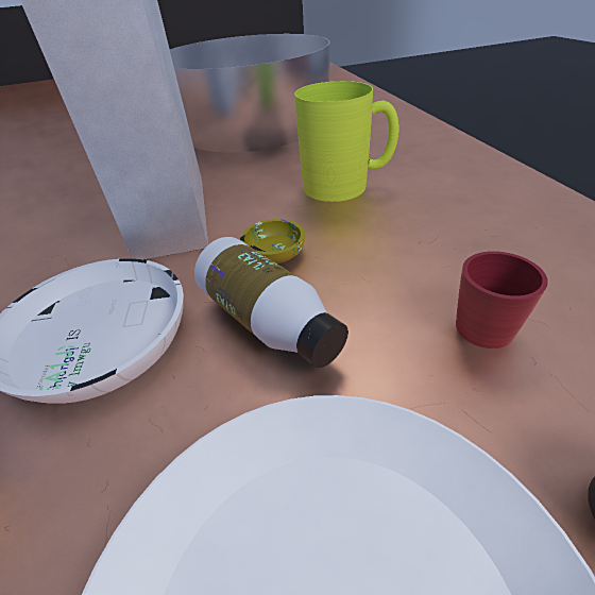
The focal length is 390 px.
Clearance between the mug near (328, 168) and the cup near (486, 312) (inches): 7.1
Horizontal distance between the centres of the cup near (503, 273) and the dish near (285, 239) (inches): 7.0
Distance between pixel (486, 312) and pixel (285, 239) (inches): 7.2
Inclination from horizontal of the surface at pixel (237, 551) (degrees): 0
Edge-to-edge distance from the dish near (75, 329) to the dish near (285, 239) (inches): 2.4
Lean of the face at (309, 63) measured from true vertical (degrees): 1
